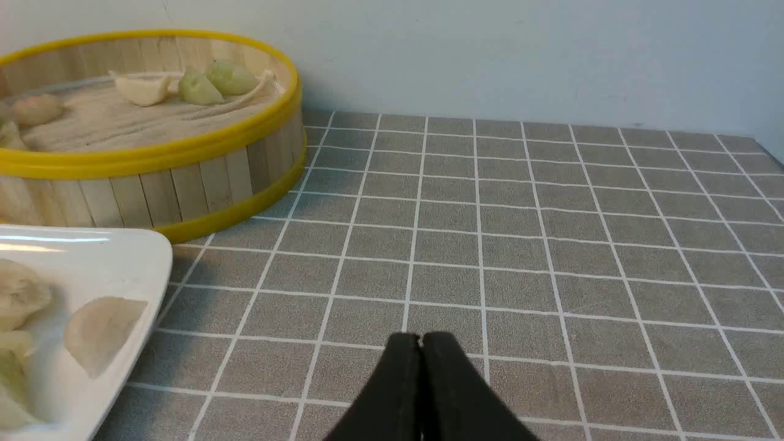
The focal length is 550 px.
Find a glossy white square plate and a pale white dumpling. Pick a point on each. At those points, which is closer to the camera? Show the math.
Glossy white square plate: pixel (94, 264), depth: about 33.8 cm
Pale white dumpling: pixel (99, 326), depth: about 28.5 cm
Depths: 28.5 < 33.8
Closer to the camera: pale white dumpling
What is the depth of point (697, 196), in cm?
45.9
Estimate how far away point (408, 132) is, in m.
0.548
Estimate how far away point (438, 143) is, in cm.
52.8
